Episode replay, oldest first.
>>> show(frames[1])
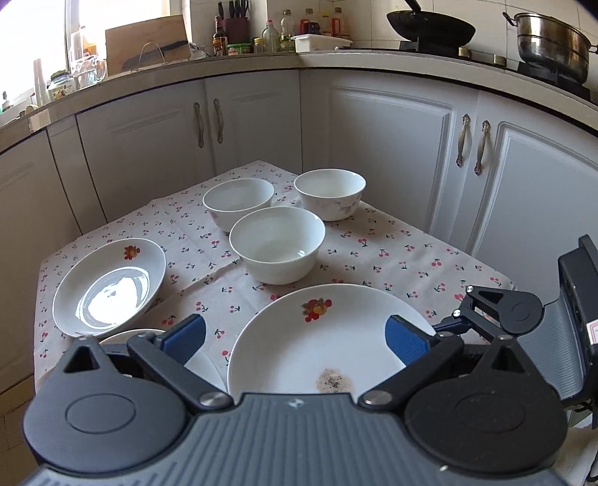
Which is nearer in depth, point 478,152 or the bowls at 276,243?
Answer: the bowls at 276,243
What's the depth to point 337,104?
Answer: roughly 0.836 m
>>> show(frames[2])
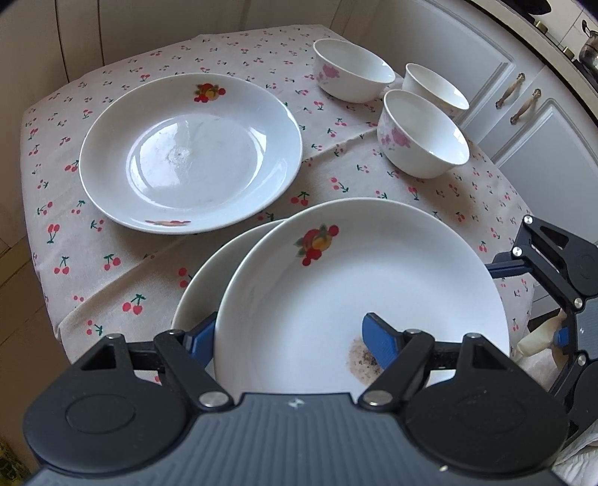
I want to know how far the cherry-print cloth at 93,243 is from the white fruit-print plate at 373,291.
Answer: roughly 0.200 m
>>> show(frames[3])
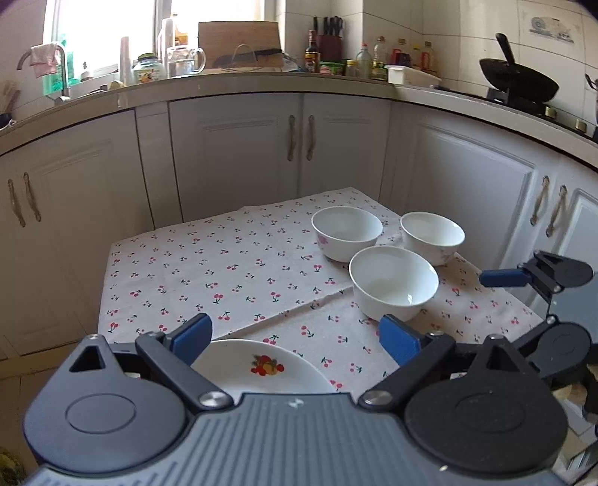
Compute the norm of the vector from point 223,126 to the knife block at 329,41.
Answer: roughly 0.801 m
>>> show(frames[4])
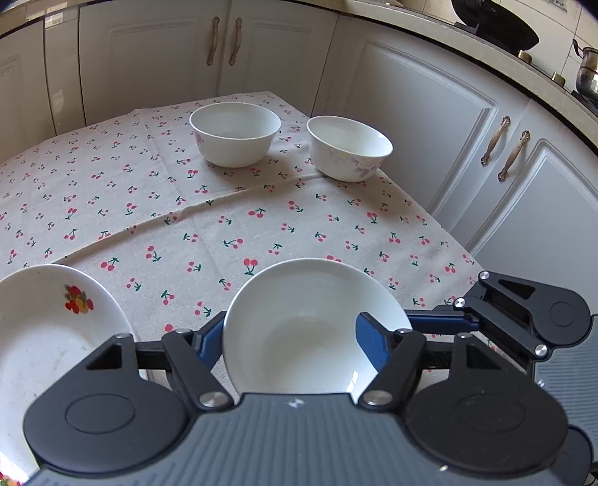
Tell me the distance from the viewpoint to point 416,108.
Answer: roughly 0.631 m
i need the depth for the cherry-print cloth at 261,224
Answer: roughly 0.266 m
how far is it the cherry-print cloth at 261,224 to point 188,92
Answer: roughly 0.602 m
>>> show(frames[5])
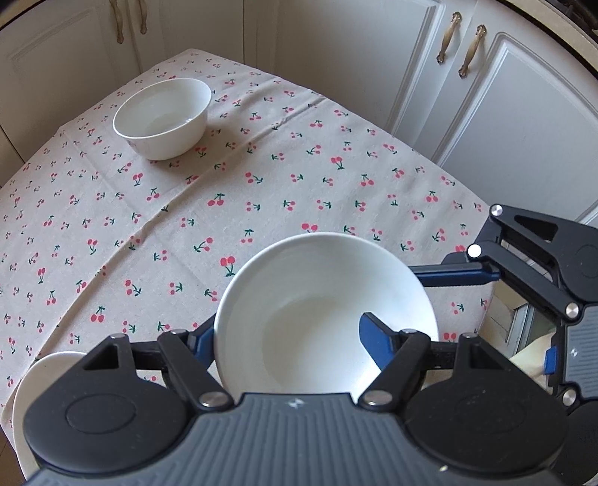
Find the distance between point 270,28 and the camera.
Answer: roughly 0.644 m
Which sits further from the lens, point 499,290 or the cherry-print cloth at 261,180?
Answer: point 499,290
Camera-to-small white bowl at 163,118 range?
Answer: roughly 0.278 m
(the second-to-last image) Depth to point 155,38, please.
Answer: roughly 0.452 m
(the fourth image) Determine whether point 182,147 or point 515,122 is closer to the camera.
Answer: point 182,147
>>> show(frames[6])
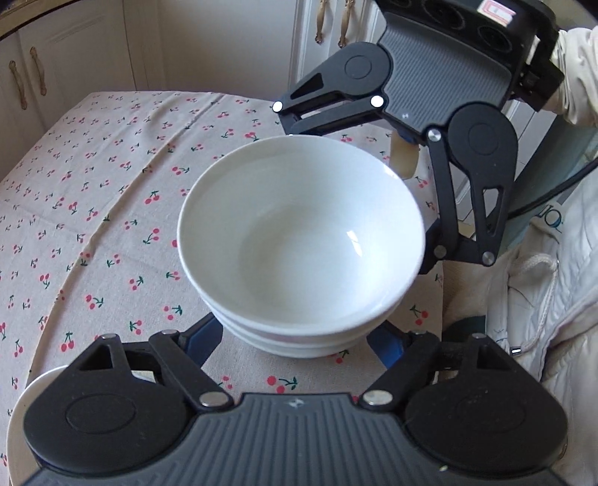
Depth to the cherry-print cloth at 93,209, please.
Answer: roughly 0.220 m
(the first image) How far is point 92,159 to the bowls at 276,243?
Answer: roughly 0.593 m
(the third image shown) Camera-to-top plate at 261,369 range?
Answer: roughly 0.237 m
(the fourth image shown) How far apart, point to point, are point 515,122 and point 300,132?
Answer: roughly 0.492 m
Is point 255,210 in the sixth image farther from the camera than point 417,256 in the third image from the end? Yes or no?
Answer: no
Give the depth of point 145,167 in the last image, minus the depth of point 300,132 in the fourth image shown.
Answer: -0.160 m
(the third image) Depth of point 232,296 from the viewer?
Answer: roughly 0.357 m
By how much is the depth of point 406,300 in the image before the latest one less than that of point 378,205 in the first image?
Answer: 0.771 m
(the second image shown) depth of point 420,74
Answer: roughly 0.344 m
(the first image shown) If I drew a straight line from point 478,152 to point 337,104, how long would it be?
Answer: roughly 0.492 m
